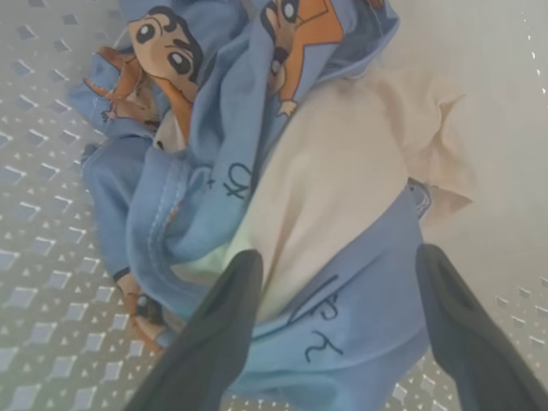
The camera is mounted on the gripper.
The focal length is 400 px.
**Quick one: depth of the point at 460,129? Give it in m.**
0.191 m

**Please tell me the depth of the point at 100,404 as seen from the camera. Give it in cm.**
14.7 cm

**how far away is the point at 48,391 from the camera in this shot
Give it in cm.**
13.4 cm

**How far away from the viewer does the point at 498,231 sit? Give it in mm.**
198 mm

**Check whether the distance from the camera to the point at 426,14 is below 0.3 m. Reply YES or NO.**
YES

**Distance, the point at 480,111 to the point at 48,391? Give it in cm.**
20.7 cm

